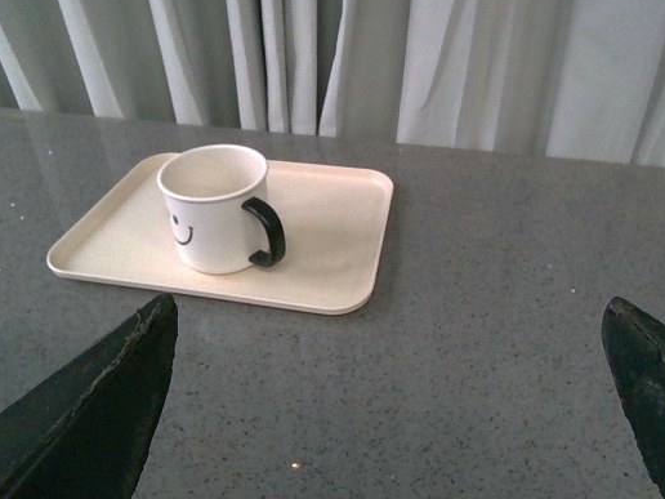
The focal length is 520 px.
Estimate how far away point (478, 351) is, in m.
0.391
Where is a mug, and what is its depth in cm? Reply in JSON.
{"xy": [214, 186], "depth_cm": 49.8}
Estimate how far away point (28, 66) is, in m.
0.758
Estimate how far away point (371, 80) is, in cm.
66.5
